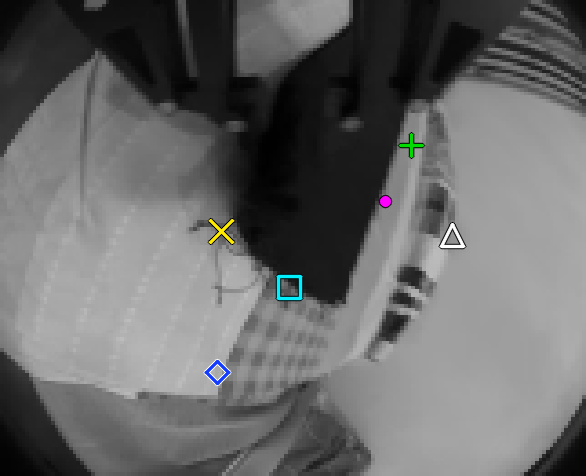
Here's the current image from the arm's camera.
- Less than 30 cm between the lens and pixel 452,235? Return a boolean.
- False
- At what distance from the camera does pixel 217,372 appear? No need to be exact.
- As far as I can tell, pixel 217,372 is 12 cm from the camera.
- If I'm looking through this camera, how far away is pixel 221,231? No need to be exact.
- From the lens, pixel 221,231 is about 11 cm away.
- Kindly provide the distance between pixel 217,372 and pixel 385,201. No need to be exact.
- The direct distance between pixel 217,372 and pixel 385,201 works out to 33 cm.
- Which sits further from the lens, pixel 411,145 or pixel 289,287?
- Ranking pixel 289,287 and pixel 411,145 by depth, the farther comes out as pixel 411,145.
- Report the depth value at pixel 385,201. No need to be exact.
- The depth of pixel 385,201 is 35 cm.
